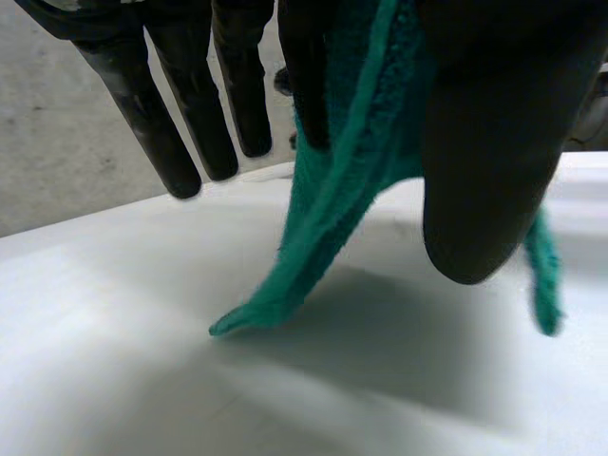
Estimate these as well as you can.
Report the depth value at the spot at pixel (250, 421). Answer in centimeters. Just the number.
14.0
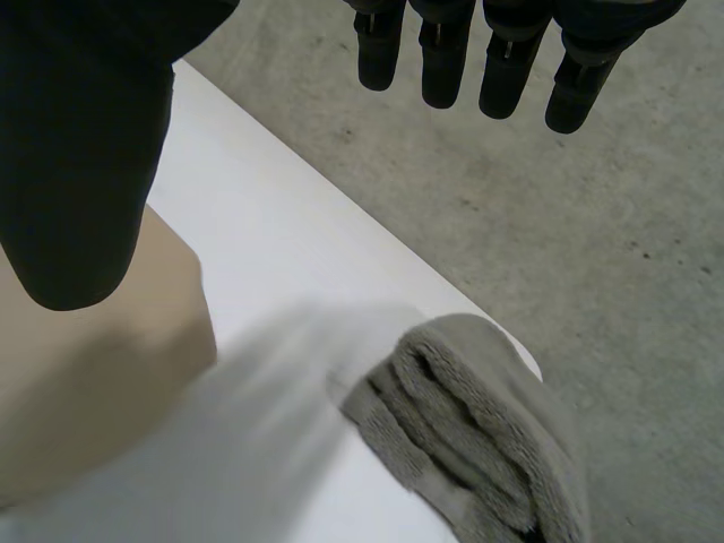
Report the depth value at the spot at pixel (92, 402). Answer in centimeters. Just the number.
20.8
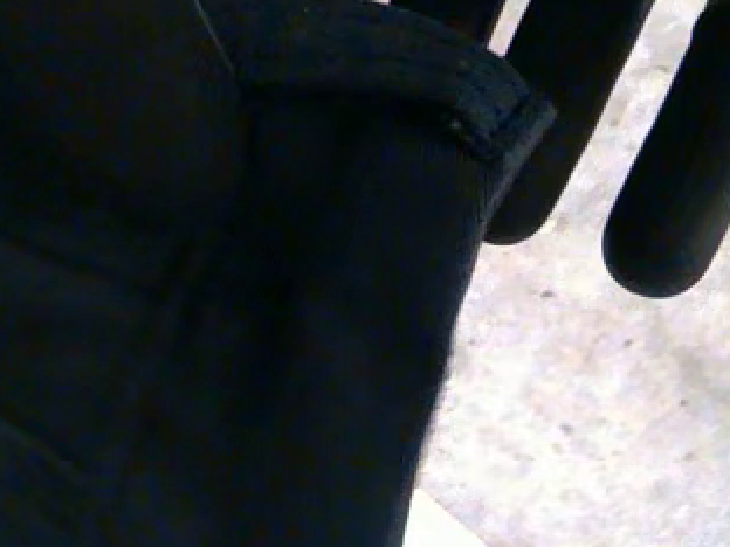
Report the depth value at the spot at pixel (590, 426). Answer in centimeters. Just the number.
52.7
